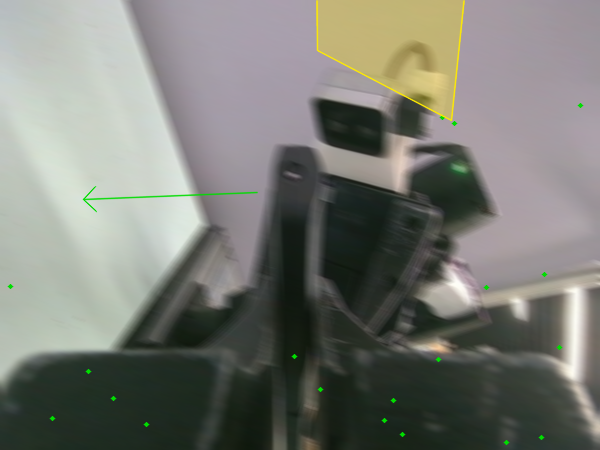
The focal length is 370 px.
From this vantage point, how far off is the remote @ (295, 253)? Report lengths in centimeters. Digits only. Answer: 9.6
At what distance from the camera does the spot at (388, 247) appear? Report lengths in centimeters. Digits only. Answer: 19.7
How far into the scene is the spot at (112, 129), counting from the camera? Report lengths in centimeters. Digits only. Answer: 46.3
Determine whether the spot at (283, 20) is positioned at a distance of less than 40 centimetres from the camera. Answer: No
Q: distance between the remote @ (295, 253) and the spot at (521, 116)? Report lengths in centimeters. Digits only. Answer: 75.6
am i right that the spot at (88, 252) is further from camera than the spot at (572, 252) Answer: No
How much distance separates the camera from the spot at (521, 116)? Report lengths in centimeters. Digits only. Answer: 68.8
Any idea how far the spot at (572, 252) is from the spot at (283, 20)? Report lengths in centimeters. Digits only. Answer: 77.2
